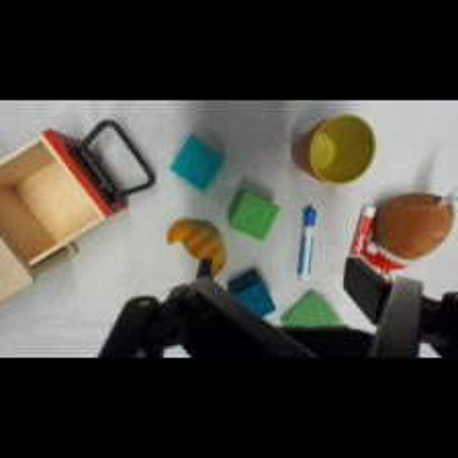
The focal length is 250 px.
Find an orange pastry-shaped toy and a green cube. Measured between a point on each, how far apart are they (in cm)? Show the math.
Orange pastry-shaped toy: pixel (203, 240), depth ~ 38.9 cm
Green cube: pixel (252, 215), depth ~ 36.4 cm
Offset across the image ~ 8.4 cm
Depth offset = 38.9 - 36.4 = 2.5 cm
Straight-line distance = sqrt(offset across the image**2 + depth offset**2) = sqrt(8.4**2 + 2.5**2) = 8.8 cm
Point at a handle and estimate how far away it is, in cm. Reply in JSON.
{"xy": [84, 152], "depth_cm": 32.9}
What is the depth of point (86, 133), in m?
0.36
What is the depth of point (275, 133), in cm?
38.4
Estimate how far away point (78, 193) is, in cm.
37.9
